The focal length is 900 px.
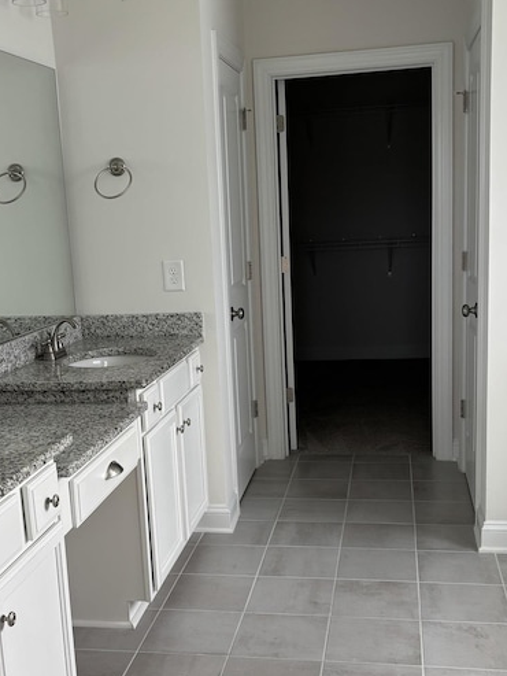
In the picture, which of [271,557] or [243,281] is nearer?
[271,557]

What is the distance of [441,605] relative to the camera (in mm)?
3124

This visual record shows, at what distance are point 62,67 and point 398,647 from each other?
101 inches

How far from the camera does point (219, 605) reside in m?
3.16

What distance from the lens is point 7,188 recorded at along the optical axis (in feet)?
10.8

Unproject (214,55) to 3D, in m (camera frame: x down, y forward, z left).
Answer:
(-1.15, 3.75, 0.16)

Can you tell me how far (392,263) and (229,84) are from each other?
138 inches

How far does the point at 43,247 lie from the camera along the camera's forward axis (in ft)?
11.6

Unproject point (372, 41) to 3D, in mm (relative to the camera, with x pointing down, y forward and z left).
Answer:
(-1437, 4508, -572)

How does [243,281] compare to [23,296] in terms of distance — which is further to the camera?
[243,281]

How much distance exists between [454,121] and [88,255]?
1939 mm

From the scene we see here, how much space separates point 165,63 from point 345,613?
222 cm

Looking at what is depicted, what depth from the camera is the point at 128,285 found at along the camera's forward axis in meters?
3.81

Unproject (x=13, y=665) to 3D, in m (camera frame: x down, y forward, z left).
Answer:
(0.68, 1.82, 0.50)

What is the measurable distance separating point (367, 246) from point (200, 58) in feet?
13.0

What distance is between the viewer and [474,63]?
13.0 ft

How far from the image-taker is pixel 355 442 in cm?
523

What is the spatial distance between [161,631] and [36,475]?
1209mm

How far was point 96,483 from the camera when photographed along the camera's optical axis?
7.96 feet

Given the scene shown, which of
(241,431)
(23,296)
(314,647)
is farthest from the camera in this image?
(241,431)

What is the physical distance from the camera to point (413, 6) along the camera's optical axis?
446 cm

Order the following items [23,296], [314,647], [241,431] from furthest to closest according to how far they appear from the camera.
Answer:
[241,431] > [23,296] > [314,647]

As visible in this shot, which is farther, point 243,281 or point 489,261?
point 243,281
